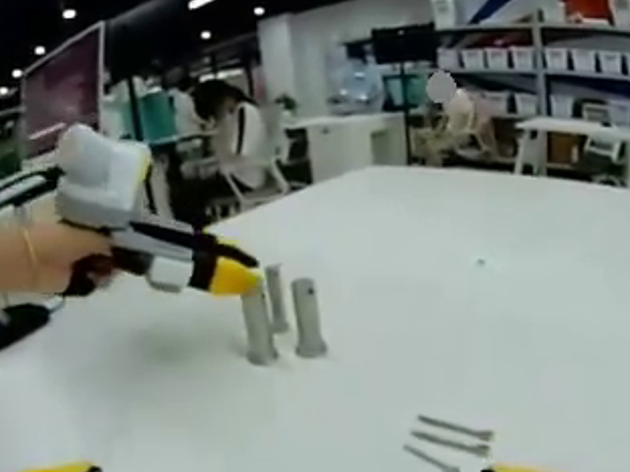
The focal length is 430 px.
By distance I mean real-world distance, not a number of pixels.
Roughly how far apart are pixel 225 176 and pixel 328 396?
2.209 metres

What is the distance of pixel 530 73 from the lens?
4.566 m

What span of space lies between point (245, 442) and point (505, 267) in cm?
36.9

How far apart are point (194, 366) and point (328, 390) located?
121 mm

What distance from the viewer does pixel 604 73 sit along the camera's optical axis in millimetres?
3909

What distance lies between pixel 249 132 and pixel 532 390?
2.268m

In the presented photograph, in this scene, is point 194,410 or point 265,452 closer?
point 265,452

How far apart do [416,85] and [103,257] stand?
14.556ft

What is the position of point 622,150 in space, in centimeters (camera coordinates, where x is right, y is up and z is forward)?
(318.9, 98.0, 353.6)

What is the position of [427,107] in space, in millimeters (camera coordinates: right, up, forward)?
(1240, 1425, 4475)

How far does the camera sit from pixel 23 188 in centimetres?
52.4

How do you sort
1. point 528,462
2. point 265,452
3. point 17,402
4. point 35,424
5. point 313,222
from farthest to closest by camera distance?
point 313,222, point 17,402, point 35,424, point 265,452, point 528,462

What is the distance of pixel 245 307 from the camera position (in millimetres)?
326

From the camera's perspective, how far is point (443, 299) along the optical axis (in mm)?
415

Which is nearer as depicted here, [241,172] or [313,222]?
[313,222]

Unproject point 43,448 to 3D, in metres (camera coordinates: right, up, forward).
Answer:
(-0.199, -0.153, 0.240)

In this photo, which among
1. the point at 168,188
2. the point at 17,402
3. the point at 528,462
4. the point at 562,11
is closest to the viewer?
the point at 528,462

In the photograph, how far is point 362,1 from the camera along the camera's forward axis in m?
5.604

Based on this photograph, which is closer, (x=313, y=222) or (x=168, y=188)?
(x=313, y=222)

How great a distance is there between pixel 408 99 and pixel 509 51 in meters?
1.895

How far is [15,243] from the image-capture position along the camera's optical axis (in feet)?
0.869

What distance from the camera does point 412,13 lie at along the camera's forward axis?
17.233 feet

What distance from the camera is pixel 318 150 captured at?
3.807 m
